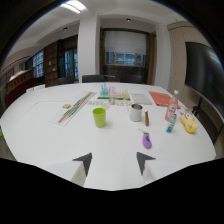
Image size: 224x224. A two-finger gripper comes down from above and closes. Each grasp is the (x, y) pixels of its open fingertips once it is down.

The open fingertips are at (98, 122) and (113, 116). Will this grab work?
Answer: No

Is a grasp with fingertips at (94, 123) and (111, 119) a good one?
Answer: No

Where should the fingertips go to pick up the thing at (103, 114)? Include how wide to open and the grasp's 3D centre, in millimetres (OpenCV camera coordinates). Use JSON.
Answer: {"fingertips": [[91, 119], [107, 117]], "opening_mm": 85, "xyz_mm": [-62, 30, 448]}

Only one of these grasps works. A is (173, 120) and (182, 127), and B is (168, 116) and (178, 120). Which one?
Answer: B

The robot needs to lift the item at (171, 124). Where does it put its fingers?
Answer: [[168, 116], [178, 122]]

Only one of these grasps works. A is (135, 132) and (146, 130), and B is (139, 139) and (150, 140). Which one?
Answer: B

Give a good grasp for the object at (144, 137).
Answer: [[137, 139], [152, 139]]

